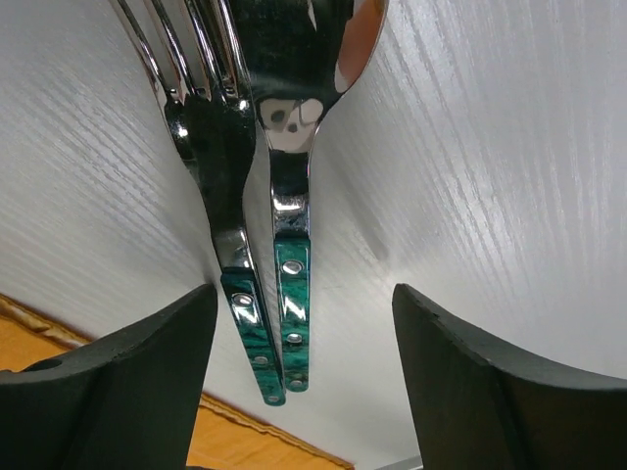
If the fork at pixel x=208, y=115 were shoved to the right across the picture, would it head toward the middle or the edge? Return JSON.
Answer: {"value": "the middle"}
Looking from the camera, should the label 'the spoon at pixel x=308, y=49 is on the left of the fork at pixel x=208, y=115' be rejected? Return JSON.
Answer: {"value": "yes"}
